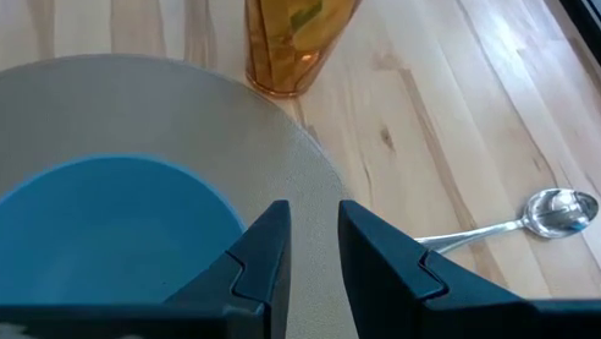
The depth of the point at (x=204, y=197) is 22.2 cm.
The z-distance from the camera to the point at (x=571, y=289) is 32.6 cm.
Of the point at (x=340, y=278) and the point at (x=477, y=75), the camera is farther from the point at (x=477, y=75).
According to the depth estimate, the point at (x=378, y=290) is 7.9 cm from the camera.
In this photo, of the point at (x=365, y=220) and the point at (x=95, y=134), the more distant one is the point at (x=95, y=134).
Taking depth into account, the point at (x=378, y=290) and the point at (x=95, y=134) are 27.5 cm apart.
